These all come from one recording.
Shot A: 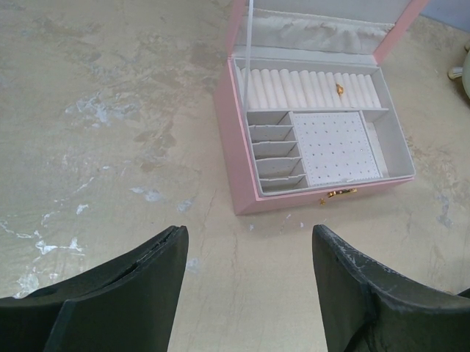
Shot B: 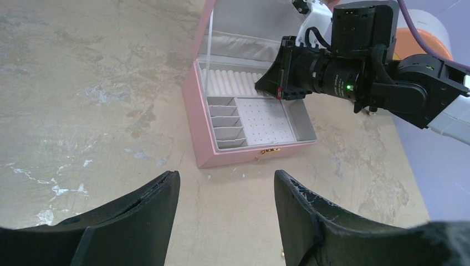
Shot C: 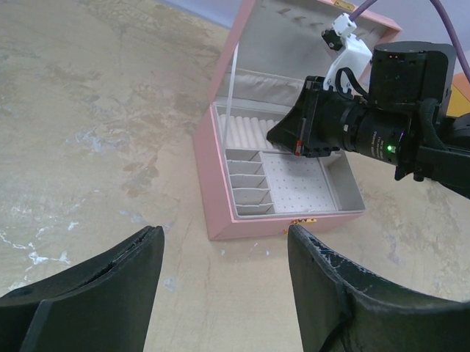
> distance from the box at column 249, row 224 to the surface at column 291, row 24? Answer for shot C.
Around 253 millimetres, point to point.
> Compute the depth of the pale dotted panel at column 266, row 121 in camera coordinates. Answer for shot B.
Around 442 millimetres.
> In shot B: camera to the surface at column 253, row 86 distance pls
The surface at column 253, row 86 sits about 471 millimetres away.
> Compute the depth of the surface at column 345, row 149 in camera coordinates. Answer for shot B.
That's 639 millimetres.
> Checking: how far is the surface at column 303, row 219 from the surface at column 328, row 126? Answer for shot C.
I get 130 millimetres.
